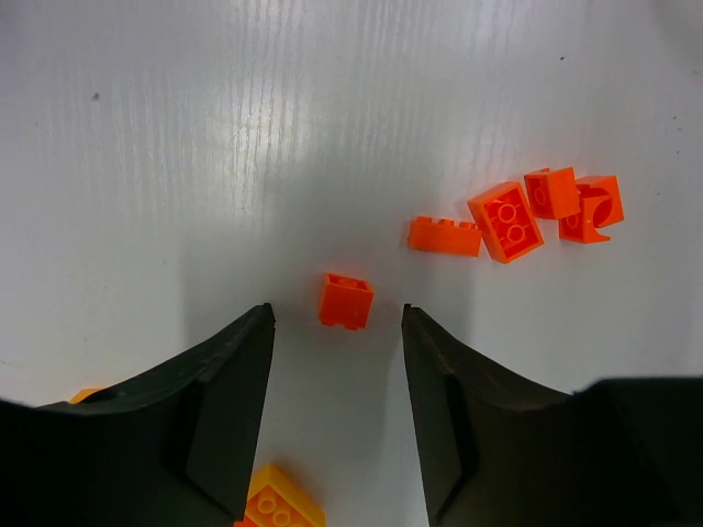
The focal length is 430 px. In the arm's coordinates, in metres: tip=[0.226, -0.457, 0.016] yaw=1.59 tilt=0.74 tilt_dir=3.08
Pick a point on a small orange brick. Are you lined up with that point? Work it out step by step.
Small orange brick: at (346, 301)
Going straight down, the gripper lands at: (336, 317)
Gap right in the picture ≈ 0.003 m
Gap up in the picture ≈ 0.007 m
Picture right, in the arm's axes = (cos(yaw), sin(yaw)) = (cos(1.59), sin(1.59)) = (-0.019, 1.000)
Picture up, in the arm's axes = (-sin(yaw), cos(yaw)) = (-1.000, -0.019)
Move = gap right × picture right + gap up × picture up = 0.003 × (-0.019, 1.000) + 0.007 × (-1.000, -0.019) = (-0.007, 0.003) m
Target = tip + move = (0.226, -0.457) + (-0.007, 0.003) = (0.219, -0.454) m
Length of the move = √((-0.007)² + 0.003²) = 0.008 m
Lined up (within 0.02 m)? 0.008 < 0.02, so yes
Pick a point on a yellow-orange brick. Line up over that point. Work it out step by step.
Yellow-orange brick: at (280, 500)
Going straight down, the gripper lands at: (336, 317)
Gap right in the picture ≈ -0.022 m
Gap up in the picture ≈ -0.071 m
Picture right, in the arm's axes = (cos(yaw), sin(yaw)) = (cos(1.59), sin(1.59)) = (-0.019, 1.000)
Picture up, in the arm's axes = (-sin(yaw), cos(yaw)) = (-1.000, -0.019)
Move = gap right × picture right + gap up × picture up = -0.022 × (-0.019, 1.000) + (-0.071) × (-1.000, -0.019) = (0.071, -0.021) m
Target = tip + move = (0.226, -0.457) + (0.071, -0.021) = (0.297, -0.478) m
Length of the move = √(0.071² + (-0.021)²) = 0.074 m
Lined up before the move (within 0.02 m)? 0.074 ≥ 0.02, so no
